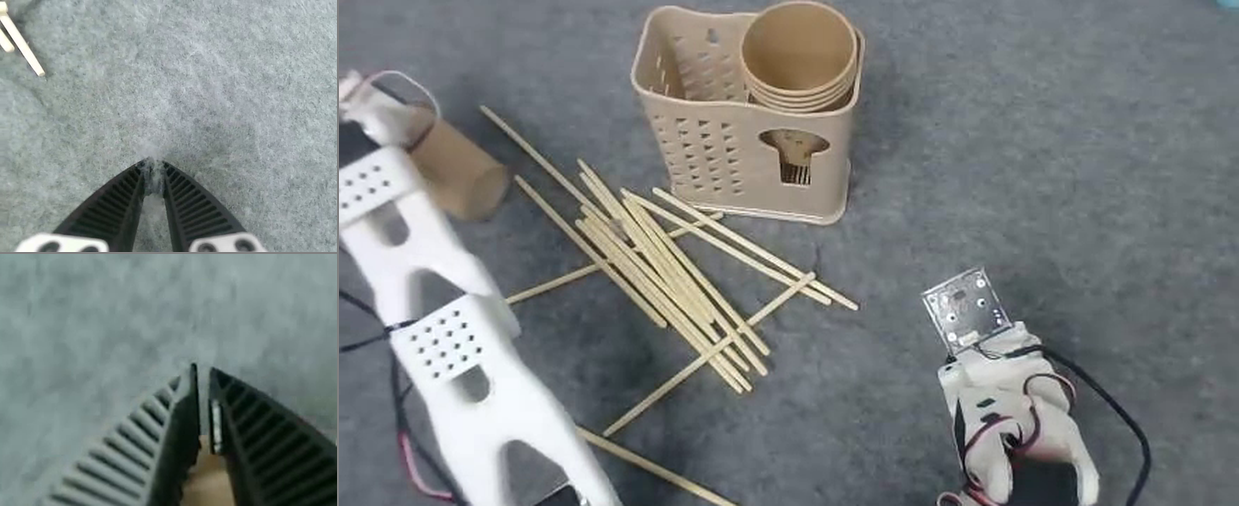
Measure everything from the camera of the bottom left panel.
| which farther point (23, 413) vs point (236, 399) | Point (23, 413) |
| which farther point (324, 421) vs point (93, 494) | Point (324, 421) |
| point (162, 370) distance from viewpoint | 18.2 centimetres |
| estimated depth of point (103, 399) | 17.8 centimetres |
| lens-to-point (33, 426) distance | 17.3 centimetres |
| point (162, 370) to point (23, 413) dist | 4.2 centimetres |
